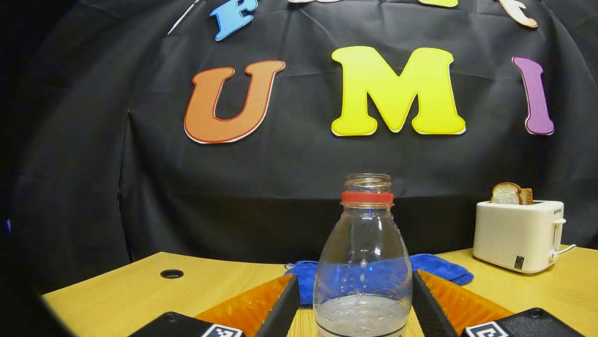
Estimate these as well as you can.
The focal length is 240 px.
By what amount is point (544, 232) deeper than point (337, 273)? Answer in a sentence.
Answer: With point (337, 273) set to zero depth, point (544, 232) sits at 113mm.
By what amount is point (266, 61) deeper than point (417, 197)? Answer in a sentence.
Answer: With point (417, 197) set to zero depth, point (266, 61) sits at 153mm.
From where this photo was taken, how far away is point (364, 35)? Answer in a sentence.
Answer: Along the camera's viewing axis, point (364, 35) is 549mm out.
In the actual world, point (157, 191) is how far from point (544, 232)? Answer in a sentence.
Answer: From point (157, 191) to point (544, 232) it is 926mm.
I'd like the distance from the camera to point (342, 110). Answer in a sentence.
Answer: The range from the camera to point (342, 110) is 526mm.
What distance is point (157, 191) from the camera at? Answer in a sentence.
Answer: In this image, the depth of point (157, 191) is roughly 597mm.
Give me the direct distance from point (417, 197) to point (364, 35). Answer in a sentence.
Answer: From point (417, 197) to point (364, 35) it is 522mm.
